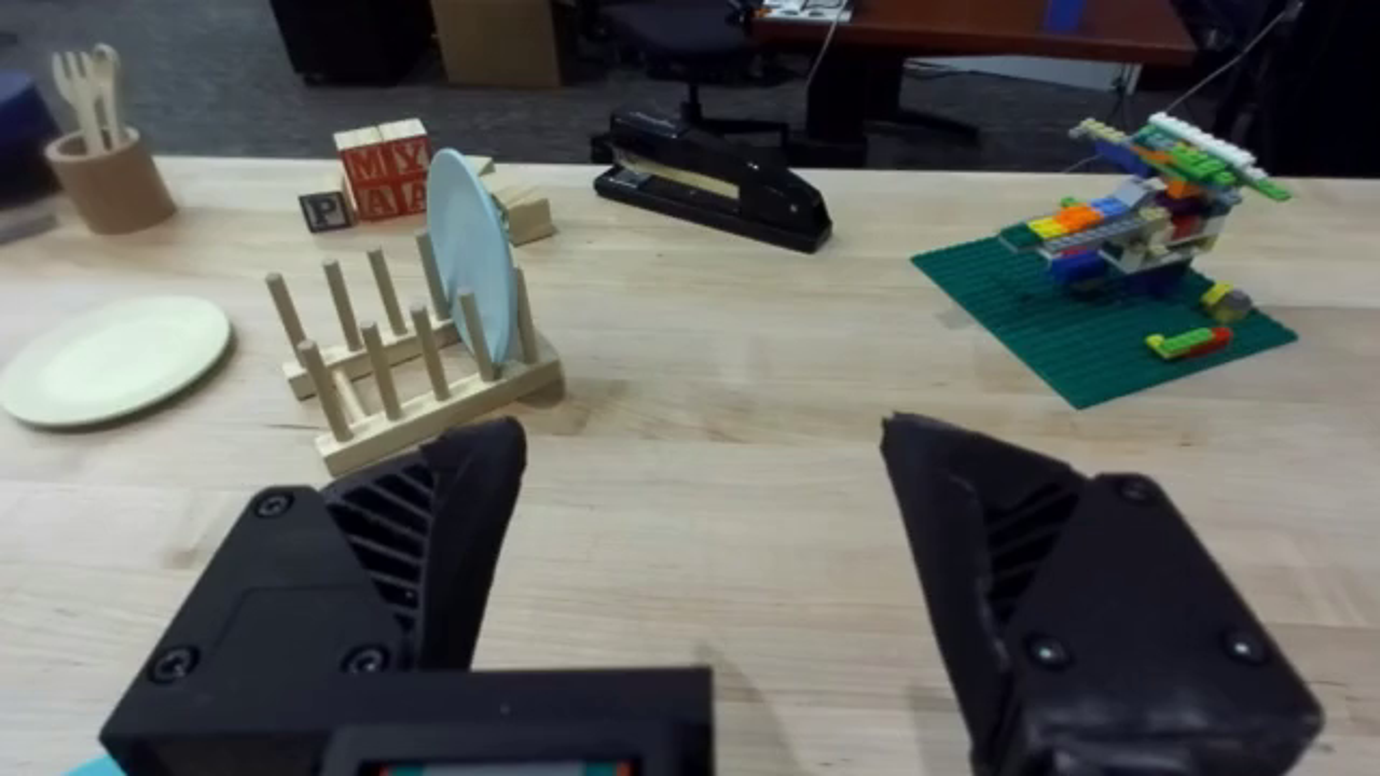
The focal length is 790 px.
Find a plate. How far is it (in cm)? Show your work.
Pixel: (466, 229)
Edge pixels: (446, 148), (500, 362)
Size in the image = sqrt((500 - 446)^2 + (362 - 148)^2) = 221 px
Real size: about 10.9 cm
Distance from the camera = focal length * real size / size in the image = 790 * 10.9 / 221 = 39.0 cm
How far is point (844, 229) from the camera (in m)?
0.56
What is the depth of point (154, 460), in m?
0.40
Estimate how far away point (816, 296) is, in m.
0.50
